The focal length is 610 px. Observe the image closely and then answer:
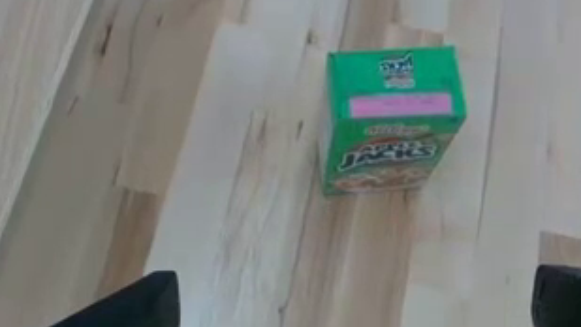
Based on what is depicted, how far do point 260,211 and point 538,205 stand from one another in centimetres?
20.0

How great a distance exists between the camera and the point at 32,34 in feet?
1.000

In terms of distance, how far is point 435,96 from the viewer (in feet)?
1.068

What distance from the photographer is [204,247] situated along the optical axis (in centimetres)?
41.7

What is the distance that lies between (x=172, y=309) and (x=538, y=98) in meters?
0.426

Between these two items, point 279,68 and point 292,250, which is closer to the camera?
point 292,250

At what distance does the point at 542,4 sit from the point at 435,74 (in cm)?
22.7

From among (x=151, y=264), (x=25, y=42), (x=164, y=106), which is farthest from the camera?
(x=164, y=106)

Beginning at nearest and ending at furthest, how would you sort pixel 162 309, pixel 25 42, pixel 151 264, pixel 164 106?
pixel 162 309 < pixel 25 42 < pixel 151 264 < pixel 164 106

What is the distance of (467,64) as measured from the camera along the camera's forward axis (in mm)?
476

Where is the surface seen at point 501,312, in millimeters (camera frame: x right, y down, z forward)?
(143, 101, 405)

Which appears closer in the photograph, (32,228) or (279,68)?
(32,228)

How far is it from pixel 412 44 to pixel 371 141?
0.164 meters

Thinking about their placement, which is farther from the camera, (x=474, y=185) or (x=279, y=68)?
(x=279, y=68)

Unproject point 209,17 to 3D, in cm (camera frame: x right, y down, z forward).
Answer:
(-6.4, -11.4, 48.7)

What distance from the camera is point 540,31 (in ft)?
1.608

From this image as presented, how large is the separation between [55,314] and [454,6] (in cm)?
37.9

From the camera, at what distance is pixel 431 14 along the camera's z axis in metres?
0.493

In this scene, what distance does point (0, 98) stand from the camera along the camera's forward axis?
291 mm

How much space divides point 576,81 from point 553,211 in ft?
0.365

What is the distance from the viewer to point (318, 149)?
1.411 feet

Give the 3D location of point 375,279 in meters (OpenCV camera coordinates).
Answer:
(0.058, 0.079, 0.412)

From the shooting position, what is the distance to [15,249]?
16.29 inches
